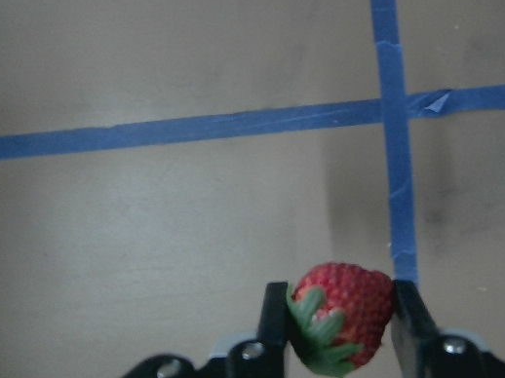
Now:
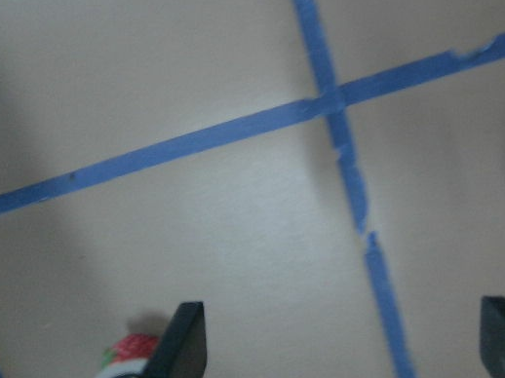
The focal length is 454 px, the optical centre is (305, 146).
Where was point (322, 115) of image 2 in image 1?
out of view
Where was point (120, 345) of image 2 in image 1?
out of view
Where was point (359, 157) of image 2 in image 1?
out of view
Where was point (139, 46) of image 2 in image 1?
out of view
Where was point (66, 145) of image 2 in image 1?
out of view
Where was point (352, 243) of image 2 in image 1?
out of view
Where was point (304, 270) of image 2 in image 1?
out of view
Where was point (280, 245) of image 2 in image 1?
out of view
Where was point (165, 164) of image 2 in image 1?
out of view
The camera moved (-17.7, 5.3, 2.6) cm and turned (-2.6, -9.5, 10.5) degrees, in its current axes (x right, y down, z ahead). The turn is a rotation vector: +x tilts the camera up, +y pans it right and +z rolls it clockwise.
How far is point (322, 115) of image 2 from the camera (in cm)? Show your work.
Match in image 1: out of view, so can't triangulate
Depth ≈ 20.2 cm
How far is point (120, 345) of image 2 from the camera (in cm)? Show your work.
Match in image 1: out of view, so can't triangulate
Depth ≈ 24.4 cm
